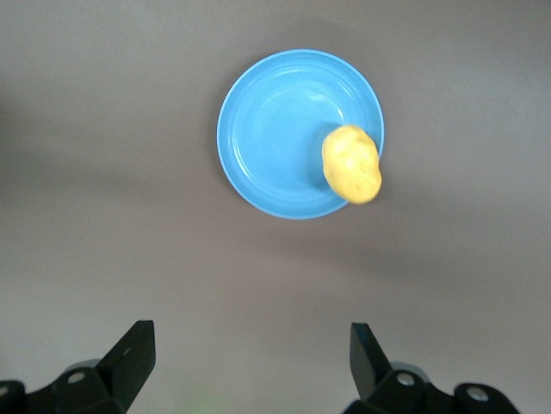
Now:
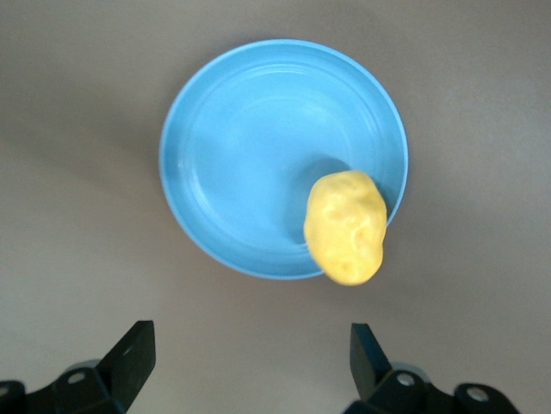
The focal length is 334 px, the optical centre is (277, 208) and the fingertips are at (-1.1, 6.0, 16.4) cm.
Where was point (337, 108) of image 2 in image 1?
[327, 88]
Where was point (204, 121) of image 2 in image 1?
[241, 115]
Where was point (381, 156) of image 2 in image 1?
[363, 113]
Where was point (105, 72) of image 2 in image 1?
[166, 103]
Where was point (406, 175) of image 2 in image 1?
[382, 119]
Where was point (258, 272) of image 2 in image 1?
[299, 216]
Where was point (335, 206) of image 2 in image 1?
[341, 148]
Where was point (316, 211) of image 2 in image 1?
[329, 157]
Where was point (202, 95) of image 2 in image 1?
[238, 98]
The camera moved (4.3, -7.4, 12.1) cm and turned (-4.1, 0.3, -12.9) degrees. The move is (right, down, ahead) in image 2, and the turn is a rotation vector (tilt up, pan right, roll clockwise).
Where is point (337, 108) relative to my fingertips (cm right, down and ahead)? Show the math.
In image 1: (327, 88)
Lens distortion: small
With the camera's turn undone = (327, 88) rotated by (4.1, -0.3, 12.9) degrees = (356, 75)
Disparity in y = 75 - 108 = -33 px
Pixels from centre = 75 - 208 = -133 px
Depth = (focal length * move down - pixels from centre * move ahead) / disparity = (334 * (-7.4) - (-133) * 12.1) / (-33) = (-2471.6 - (-1609.3)) / (-33) = -862.3 / (-33) = 26.1 cm
Right of the camera = (x - centre x) * depth / focal length = (337 - 277) * 26.1 / 334 = 4.7 cm
Down from the camera = (y - centre y) * depth / focal length = (108 - 208) * 26.1 / 334 = -7.8 cm
Offset = (right, down, depth) - fingertips = (4.7, -7.8, 26.1) - (-1.1, 6.0, 16.4) = (5.8, -13.8, 9.7) cm
If I closed now, would that point be between the fingertips? no
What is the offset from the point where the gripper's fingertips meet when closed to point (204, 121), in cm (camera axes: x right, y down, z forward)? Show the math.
In image 1: (241, 115)
Lens distortion: small
With the camera's turn undone = (241, 115) rotated by (4.1, -0.3, 12.9) degrees = (263, 83)
Disparity in x = 263 - 204 = 59 px
Pixels from centre = 263 - 277 = -14 px
Depth = (focal length * move right - pixels from centre * move ahead) / disparity = (334 * 4.3 - (-14) * 12.1) / 59 = (1436.2 - (-169.4)) / 59 = 1605.6 / 59 = 27.2 cm
Right of the camera = (x - centre x) * depth / focal length = (204 - 277) * 27.2 / 334 = -5.9 cm
Down from the camera = (y - centre y) * depth / focal length = (121 - 208) * 27.2 / 334 = -7.1 cm
Offset = (right, down, depth) - fingertips = (-5.9, -7.1, 27.2) - (-1.1, 6.0, 16.4) = (-4.8, -13.1, 10.8) cm
If I closed now, would that point be between the fingertips? no
